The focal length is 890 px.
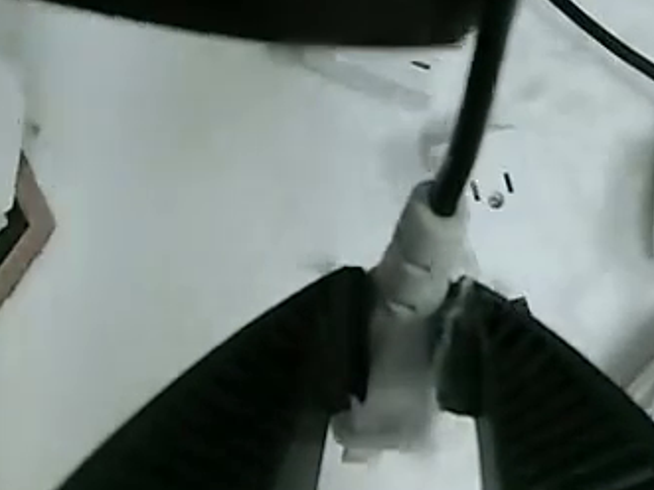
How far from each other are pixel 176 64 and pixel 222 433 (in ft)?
0.751

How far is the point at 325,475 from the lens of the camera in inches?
11.15

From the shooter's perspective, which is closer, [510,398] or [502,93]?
[510,398]

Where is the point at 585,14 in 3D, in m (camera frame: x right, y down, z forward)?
(0.097, -0.086, 0.324)

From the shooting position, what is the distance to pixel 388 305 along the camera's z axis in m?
0.132

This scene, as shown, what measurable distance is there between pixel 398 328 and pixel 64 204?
0.622 ft

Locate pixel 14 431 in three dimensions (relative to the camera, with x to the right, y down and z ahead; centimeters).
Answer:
(-9.0, 5.4, 27.9)

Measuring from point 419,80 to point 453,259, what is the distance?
204 mm

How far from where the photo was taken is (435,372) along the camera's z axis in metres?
0.134

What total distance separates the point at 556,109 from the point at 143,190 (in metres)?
0.149

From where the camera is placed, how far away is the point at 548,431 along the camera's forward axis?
3.97 inches

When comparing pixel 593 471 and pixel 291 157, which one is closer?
pixel 593 471

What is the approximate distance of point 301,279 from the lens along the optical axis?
0.298 meters

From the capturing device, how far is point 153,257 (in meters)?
0.296

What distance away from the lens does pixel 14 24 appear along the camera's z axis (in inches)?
12.14

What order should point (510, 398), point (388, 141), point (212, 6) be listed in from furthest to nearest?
point (388, 141)
point (510, 398)
point (212, 6)

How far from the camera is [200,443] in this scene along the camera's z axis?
0.101m
